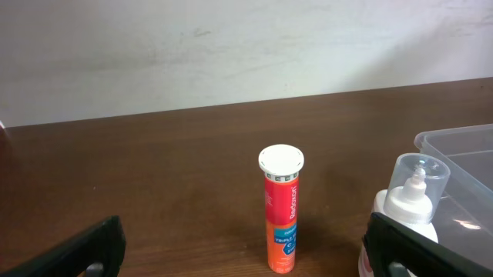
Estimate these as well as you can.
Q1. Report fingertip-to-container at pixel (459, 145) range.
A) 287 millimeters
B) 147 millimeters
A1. A

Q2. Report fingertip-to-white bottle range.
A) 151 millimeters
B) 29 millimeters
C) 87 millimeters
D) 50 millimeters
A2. A

